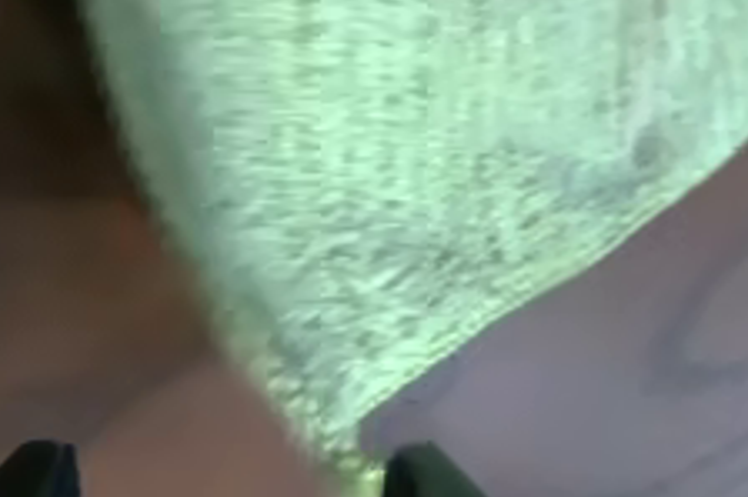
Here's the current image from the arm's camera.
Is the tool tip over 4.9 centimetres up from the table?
no
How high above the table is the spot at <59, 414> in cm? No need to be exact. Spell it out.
zero centimetres
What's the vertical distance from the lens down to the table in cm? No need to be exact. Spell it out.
ten centimetres
